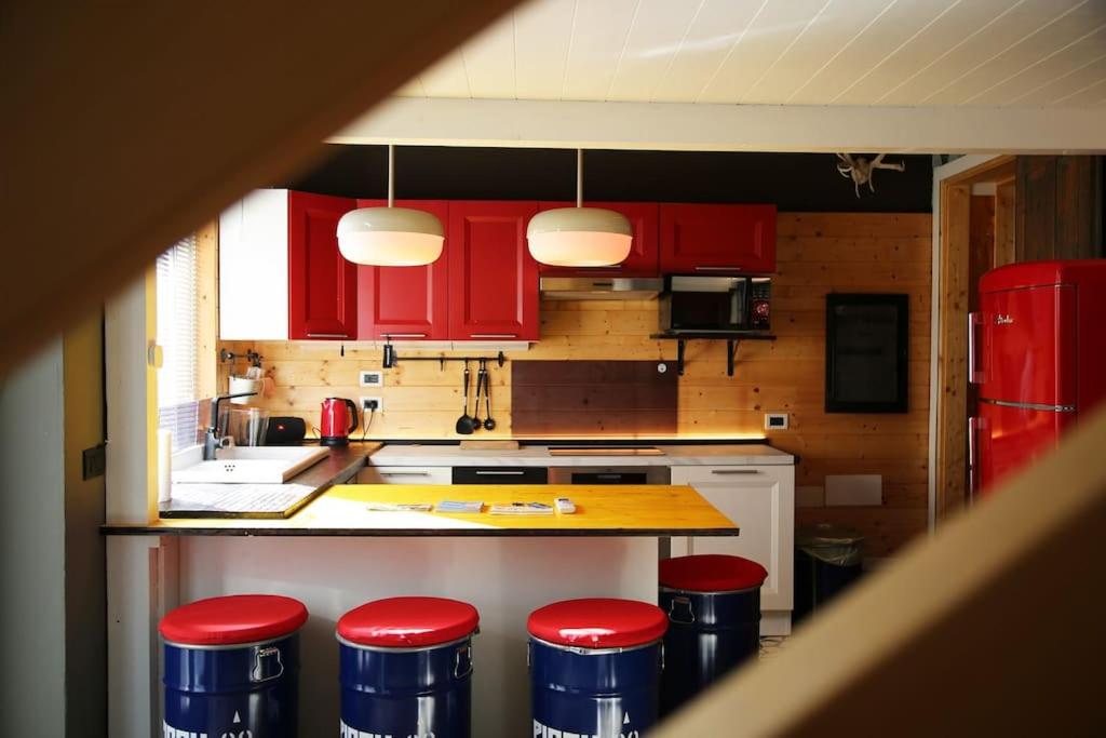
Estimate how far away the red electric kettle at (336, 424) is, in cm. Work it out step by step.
Edges: (338, 397), (338, 446)
True size: about 26.3 cm
Apparent size = 446 - 397 = 49 px
Focal length: about 880 px
Distance from the camera = focal length * true size / apparent size = 880 * 26.3 / 49 = 472.3 cm
